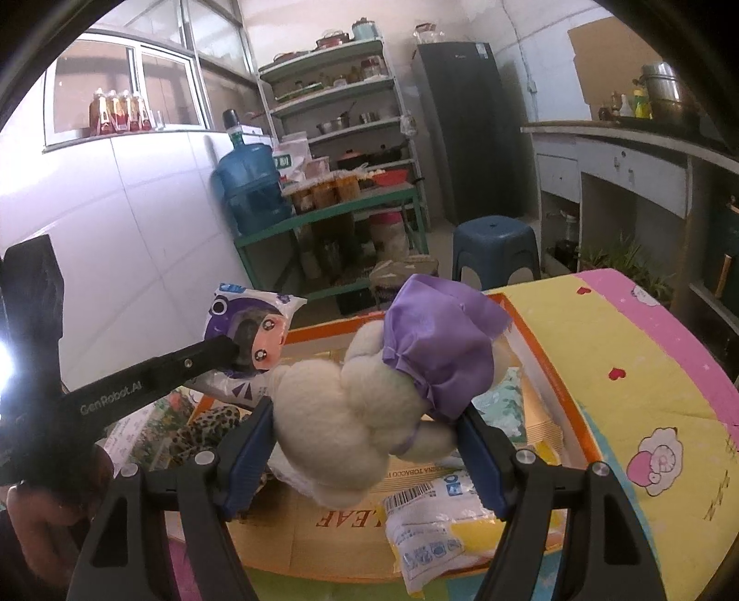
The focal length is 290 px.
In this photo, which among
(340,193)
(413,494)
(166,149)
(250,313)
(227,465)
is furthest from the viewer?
(340,193)

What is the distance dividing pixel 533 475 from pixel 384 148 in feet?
7.786

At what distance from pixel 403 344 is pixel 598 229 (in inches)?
45.62

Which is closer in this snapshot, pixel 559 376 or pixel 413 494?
pixel 413 494

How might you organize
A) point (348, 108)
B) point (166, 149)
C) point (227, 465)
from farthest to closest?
point (348, 108) > point (166, 149) > point (227, 465)

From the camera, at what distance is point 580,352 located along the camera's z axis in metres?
0.199

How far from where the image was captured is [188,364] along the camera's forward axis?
0.137m

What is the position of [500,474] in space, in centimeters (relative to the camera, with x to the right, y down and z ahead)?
(3.8, 4.3, 6.5)

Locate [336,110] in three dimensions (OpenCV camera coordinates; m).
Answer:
(-0.243, -1.727, 1.822)

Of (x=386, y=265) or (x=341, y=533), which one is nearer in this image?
(x=341, y=533)

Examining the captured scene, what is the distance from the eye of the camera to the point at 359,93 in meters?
1.698

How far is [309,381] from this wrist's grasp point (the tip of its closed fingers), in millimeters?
40

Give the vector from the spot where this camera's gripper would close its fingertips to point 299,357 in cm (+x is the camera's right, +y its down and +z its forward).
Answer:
(-7.3, 0.0, 17.0)

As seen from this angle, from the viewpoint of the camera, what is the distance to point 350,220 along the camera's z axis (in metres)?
1.844

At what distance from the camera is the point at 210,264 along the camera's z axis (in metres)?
0.927

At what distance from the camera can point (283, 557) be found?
126 mm

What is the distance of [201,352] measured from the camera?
0.477ft

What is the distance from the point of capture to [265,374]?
0.568 ft

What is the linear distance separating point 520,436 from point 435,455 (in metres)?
0.058

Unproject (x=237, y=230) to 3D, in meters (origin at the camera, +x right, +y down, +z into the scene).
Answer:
(-0.585, -0.418, 1.148)

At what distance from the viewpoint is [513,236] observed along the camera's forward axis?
816mm

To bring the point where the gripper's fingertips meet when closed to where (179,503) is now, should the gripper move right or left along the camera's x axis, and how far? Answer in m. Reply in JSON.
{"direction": "left", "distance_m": 0.049}

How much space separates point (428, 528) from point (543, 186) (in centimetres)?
135.5

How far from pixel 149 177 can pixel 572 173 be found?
57.05 inches

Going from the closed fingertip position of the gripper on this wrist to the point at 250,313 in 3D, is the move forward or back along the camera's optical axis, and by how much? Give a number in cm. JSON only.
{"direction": "forward", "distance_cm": 6.0}

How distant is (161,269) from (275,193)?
612mm
